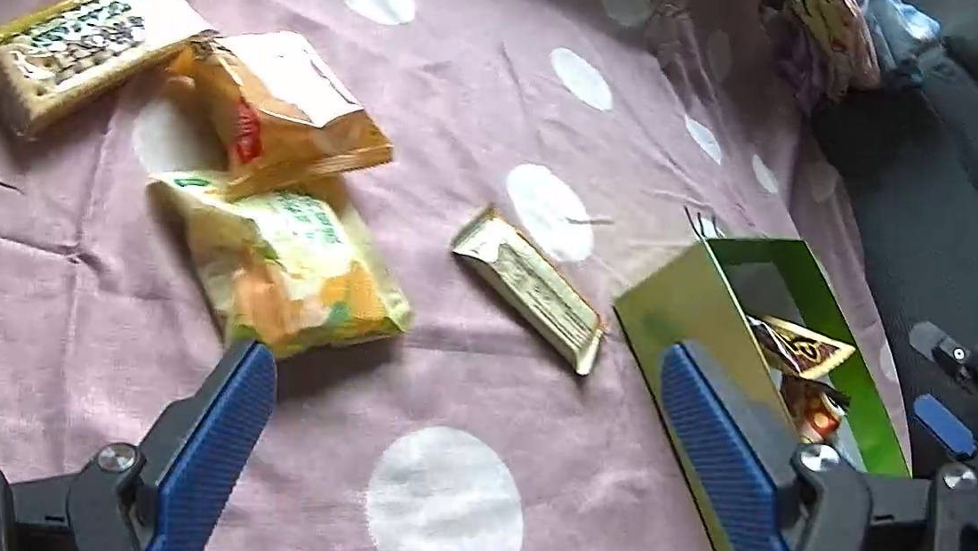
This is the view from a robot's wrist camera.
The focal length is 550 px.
Horizontal move in the image needed to bring the green box located at column 686, row 308 to the yellow-green snack bag located at column 295, row 268: left.
To place the small gold bar packet at the pink dotted cloth located at column 28, row 295, the robot would have to move it horizontally to the left in the image.
The direction the orange snack bag located at column 286, row 117 must move sideways to be horizontally centred in the image is right.
With the cracker pack as the reference, the orange snack bag located at column 286, row 117 lies to the right in the picture.
The vertical direction in the picture that takes the orange snack bag located at column 286, row 117 to the green box located at column 686, row 308 is down.
Toward the pink dotted cloth located at column 28, row 295, the cracker pack must move in the image in this vertical direction: down.
the on-screen vertical direction for getting the yellow-green snack bag located at column 295, row 268 to the orange snack bag located at column 286, row 117 is up
